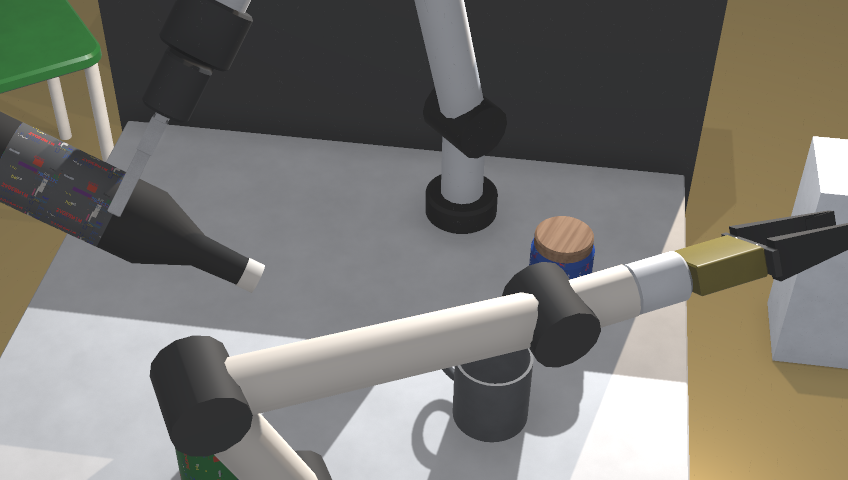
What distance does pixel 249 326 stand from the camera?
54.03 inches

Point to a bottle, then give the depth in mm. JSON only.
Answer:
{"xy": [87, 197], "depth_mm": 1144}

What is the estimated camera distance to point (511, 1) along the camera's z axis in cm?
145.0

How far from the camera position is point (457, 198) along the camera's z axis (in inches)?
58.01

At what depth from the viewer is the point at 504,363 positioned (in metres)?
1.283

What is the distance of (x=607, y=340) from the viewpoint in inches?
53.66

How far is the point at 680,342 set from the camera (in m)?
1.362

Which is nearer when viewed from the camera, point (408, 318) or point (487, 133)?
point (408, 318)

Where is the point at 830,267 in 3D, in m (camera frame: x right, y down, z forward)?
(0.749, 0.051, 2.304)

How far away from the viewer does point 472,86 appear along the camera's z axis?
53.72 inches

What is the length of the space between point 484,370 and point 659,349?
0.664 feet

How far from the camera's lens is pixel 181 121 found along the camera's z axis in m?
1.114

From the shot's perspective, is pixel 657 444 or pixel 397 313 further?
pixel 397 313

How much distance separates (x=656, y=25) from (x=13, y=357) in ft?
2.646

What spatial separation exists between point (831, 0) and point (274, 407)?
9.861ft

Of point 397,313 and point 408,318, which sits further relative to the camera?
point 397,313

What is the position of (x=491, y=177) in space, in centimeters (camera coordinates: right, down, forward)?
(8.5, -7.9, 157.1)

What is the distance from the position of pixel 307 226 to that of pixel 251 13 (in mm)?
267
